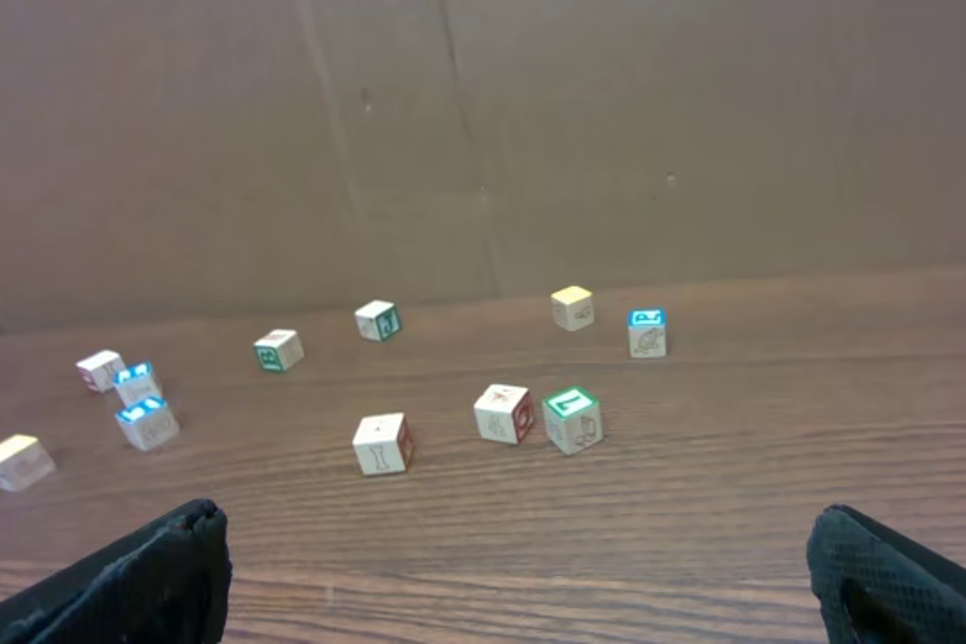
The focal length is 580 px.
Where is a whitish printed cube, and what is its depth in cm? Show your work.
Pixel: (15, 462)
Edges: (3, 442), (30, 485)
Size in pixels = sqrt((30 - 3)**2 + (485 - 442)**2) = 51 px
True size ~ 3.9 cm
Distance = focal length * true size / size in pixels = 580 * 3.9 / 51 = 44.4 cm
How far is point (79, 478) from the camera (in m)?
0.455
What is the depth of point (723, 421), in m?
0.402
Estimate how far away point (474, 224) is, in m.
0.628
